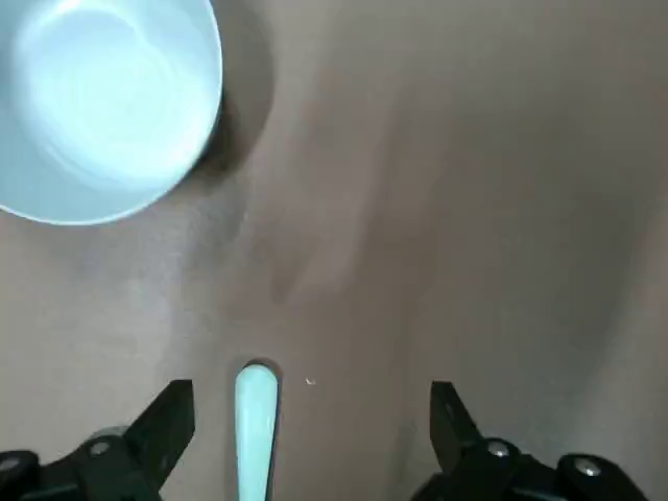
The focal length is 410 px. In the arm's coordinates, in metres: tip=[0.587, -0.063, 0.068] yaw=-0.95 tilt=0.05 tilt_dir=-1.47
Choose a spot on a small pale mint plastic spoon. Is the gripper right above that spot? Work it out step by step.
Small pale mint plastic spoon: at (256, 391)
Spot straight below the gripper: (316, 329)
Gap right in the picture: about -0.033 m
Gap up in the picture: about -0.033 m
Picture right, in the arm's axes = (cos(yaw), sin(yaw)) = (cos(-0.95), sin(-0.95)) = (0.582, -0.813)
Picture up, in the arm's axes = (-sin(yaw), cos(yaw)) = (0.813, 0.582)
Move = gap right * picture right + gap up * picture up = -0.033 * (0.582, -0.813) + (-0.033) * (0.813, 0.582) = (-0.046, 0.008) m
New position = tip + move = (0.587, -0.063) + (-0.046, 0.008) = (0.541, -0.055) m
Distance to move = sqrt((-0.046)^2 + 0.008^2) = 0.047 m
Lined up (within 0.02 m)? 0.047 >= 0.02, so no
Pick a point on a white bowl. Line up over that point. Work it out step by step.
White bowl: at (112, 82)
Spot straight below the gripper: (316, 329)
Gap right in the picture: about -0.097 m
Gap up in the picture: about 0.127 m
Picture right, in the arm's axes = (cos(yaw), sin(yaw)) = (cos(-0.95), sin(-0.95)) = (0.582, -0.813)
Picture up, in the arm's axes = (-sin(yaw), cos(yaw)) = (0.813, 0.582)
Move = gap right * picture right + gap up * picture up = -0.097 * (0.582, -0.813) + 0.127 * (0.813, 0.582) = (0.047, 0.153) m
New position = tip + move = (0.587, -0.063) + (0.047, 0.153) = (0.634, 0.090) m
Distance to move = sqrt(0.047^2 + 0.153^2) = 0.160 m
Already lined up (within 0.02 m)? 0.160 >= 0.02, so no
